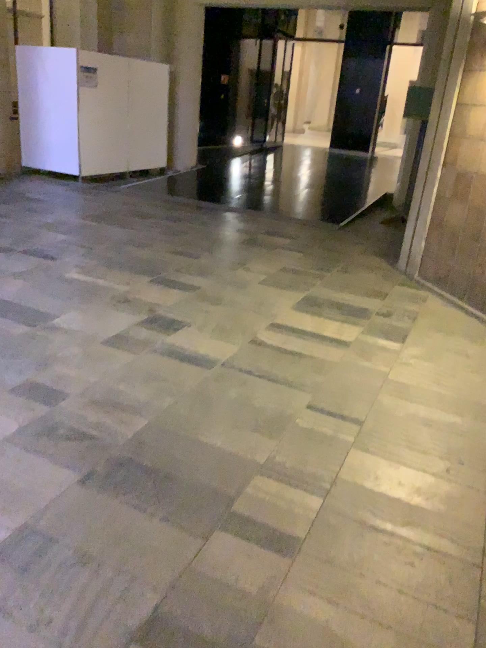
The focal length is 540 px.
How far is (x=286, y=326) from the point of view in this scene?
12.7 feet

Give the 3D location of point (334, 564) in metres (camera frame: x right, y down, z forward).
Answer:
(0.32, 0.86, 1.87)

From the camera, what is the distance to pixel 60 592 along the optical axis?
1.68m

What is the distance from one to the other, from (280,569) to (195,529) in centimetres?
35

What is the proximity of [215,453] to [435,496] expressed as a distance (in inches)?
37.4

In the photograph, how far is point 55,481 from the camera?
7.04ft

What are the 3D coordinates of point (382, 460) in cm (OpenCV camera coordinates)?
(64, 65, 245)

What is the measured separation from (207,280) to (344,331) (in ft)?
4.52

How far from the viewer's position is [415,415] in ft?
9.39

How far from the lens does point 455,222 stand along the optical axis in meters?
4.59

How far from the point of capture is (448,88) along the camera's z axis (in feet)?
14.7

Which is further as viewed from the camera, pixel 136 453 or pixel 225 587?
pixel 136 453

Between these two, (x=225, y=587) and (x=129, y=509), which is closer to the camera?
(x=225, y=587)

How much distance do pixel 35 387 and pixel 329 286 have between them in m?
2.78

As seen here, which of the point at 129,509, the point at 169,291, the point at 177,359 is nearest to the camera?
the point at 129,509

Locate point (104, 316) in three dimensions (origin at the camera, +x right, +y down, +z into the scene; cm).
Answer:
(-95, 0, 372)

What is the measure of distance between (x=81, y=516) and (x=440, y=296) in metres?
3.69

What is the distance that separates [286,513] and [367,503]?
13.6 inches

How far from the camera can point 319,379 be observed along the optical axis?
3148 millimetres

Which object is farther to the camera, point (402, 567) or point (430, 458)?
point (430, 458)

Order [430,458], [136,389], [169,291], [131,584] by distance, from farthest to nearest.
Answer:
[169,291] → [136,389] → [430,458] → [131,584]

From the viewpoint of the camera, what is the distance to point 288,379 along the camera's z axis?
312cm

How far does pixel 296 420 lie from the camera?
2.71 metres
